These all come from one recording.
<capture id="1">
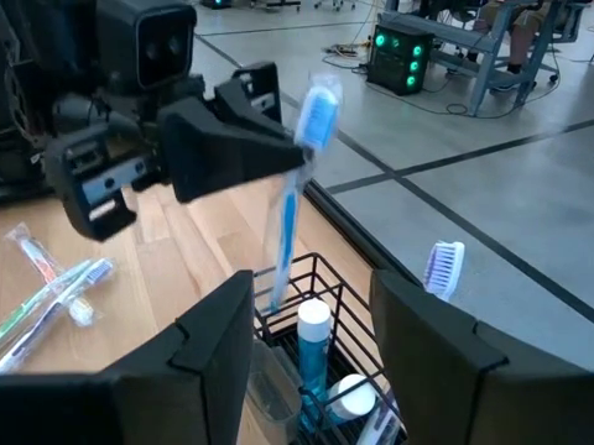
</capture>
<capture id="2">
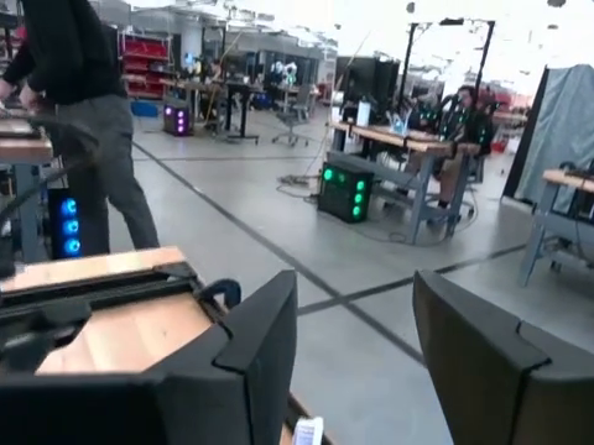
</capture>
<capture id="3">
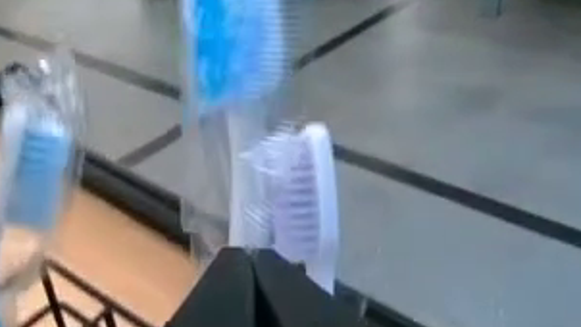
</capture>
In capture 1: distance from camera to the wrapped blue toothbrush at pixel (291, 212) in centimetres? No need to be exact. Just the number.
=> 24
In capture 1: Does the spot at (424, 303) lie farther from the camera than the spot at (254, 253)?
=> No
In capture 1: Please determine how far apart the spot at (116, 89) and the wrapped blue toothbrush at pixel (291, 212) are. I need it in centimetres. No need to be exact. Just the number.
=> 13
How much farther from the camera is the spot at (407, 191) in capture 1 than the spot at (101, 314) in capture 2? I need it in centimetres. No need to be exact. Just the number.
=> 159
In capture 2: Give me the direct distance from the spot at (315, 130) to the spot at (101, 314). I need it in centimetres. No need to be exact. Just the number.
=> 623
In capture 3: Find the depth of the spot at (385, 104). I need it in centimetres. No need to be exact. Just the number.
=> 230
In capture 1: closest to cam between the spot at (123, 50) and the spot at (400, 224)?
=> spot at (123, 50)
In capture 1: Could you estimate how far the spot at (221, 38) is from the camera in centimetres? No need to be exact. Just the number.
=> 454
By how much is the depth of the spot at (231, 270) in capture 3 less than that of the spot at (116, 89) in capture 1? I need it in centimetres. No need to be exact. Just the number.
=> 15
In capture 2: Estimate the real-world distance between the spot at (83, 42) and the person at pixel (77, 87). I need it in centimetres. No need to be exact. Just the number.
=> 18
